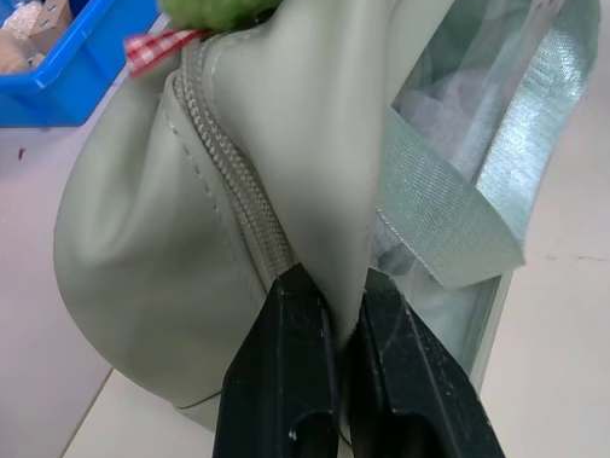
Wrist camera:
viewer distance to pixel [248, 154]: 8.6 cm
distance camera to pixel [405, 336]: 6.8 cm
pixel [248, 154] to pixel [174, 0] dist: 3.4 cm
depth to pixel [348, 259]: 7.2 cm
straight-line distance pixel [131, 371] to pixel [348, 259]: 8.5 cm
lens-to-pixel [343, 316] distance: 7.3 cm
